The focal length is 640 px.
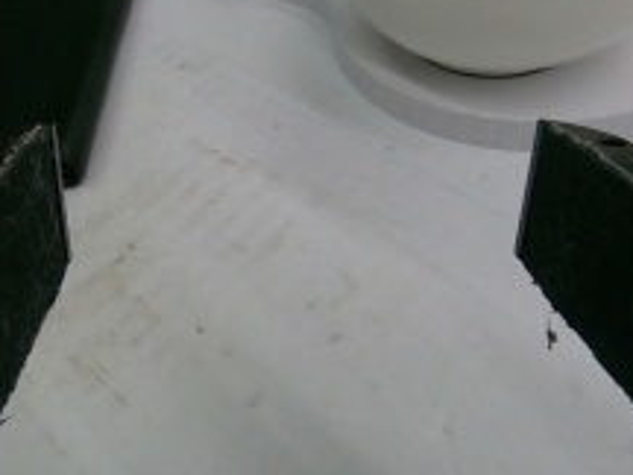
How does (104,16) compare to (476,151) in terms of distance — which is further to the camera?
(104,16)

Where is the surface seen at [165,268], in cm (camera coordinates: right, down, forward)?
(-5.5, 1.1, 22.8)

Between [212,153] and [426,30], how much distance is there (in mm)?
98

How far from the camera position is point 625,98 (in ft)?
0.814

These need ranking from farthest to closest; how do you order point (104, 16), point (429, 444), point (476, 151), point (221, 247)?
point (104, 16), point (476, 151), point (221, 247), point (429, 444)

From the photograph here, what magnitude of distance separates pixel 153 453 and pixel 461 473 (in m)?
0.086

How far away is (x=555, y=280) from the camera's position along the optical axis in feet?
0.348

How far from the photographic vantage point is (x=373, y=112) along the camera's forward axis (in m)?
0.272

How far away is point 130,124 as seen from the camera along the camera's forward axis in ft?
0.924

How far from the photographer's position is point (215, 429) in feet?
0.622

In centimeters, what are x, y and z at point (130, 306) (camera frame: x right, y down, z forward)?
(-6.5, 2.4, 21.9)

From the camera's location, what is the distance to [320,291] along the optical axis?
0.217m

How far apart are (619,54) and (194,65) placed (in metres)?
0.185

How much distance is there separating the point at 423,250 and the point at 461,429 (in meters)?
0.063

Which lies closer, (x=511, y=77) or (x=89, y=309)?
(x=89, y=309)

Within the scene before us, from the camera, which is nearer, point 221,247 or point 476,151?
point 221,247

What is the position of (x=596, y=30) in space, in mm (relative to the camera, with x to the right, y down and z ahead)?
(94, -70, 223)

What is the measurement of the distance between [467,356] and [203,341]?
0.269 ft

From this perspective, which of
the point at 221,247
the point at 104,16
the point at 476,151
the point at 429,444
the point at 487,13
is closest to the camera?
the point at 429,444

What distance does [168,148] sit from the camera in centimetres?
27.0

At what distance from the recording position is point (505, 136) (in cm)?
24.9

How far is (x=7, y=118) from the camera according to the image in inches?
10.38

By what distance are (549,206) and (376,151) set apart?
15.5cm
